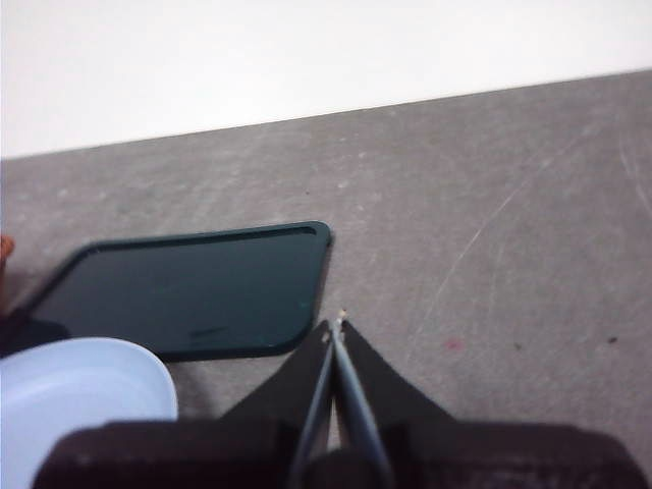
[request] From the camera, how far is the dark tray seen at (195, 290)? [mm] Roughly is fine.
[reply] 376 millimetres
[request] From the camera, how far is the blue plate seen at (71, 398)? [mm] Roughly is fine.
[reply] 305 millimetres
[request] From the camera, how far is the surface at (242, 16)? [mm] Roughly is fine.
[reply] 692 millimetres
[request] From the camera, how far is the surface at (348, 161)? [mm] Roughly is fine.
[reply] 570 millimetres
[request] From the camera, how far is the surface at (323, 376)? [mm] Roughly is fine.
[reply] 99 millimetres
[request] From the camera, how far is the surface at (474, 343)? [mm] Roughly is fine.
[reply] 286 millimetres
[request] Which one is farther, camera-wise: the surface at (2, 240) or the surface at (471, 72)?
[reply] the surface at (471, 72)
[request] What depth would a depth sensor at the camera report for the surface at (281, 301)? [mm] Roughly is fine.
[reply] 346 millimetres
